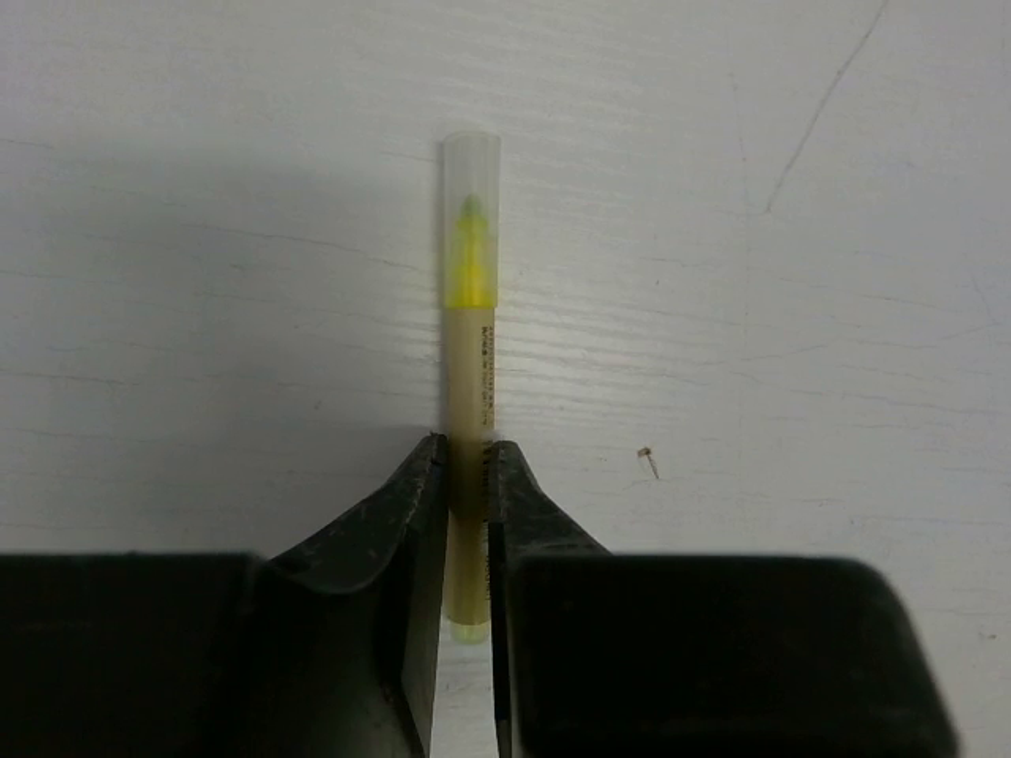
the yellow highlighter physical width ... 1.1 cm
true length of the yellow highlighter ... 12.2 cm
